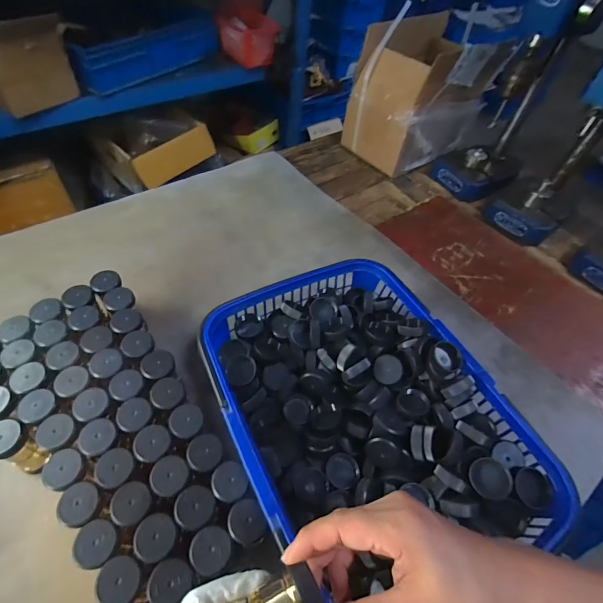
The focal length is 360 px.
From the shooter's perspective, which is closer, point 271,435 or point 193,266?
point 271,435

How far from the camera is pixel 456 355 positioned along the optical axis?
398 mm

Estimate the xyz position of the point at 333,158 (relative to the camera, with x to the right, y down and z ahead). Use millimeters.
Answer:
(74, -331, 821)

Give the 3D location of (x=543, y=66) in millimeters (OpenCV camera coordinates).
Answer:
(436, -425, 649)

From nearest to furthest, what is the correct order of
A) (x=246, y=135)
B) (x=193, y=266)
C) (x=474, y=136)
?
1. (x=193, y=266)
2. (x=474, y=136)
3. (x=246, y=135)

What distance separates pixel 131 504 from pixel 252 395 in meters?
0.15

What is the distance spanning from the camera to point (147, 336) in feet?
1.33

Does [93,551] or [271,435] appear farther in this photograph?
[271,435]

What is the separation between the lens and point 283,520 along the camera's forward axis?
0.970ft

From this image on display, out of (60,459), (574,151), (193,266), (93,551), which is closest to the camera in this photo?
(93,551)

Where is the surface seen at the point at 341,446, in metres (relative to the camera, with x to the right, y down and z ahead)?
(0.043, 0.158, 0.393)

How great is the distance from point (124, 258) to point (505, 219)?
2.280ft

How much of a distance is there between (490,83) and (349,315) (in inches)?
26.23

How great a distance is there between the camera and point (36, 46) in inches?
30.50

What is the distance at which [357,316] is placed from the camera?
1.464 feet

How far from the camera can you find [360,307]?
1.526 feet

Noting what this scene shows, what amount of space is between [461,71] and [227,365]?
698 mm

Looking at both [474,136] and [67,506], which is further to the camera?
[474,136]

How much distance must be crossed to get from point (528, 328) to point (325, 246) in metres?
0.34

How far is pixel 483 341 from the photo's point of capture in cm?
52.5

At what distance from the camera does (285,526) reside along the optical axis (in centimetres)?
29.5

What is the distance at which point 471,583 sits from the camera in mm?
203

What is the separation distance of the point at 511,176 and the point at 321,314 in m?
0.66
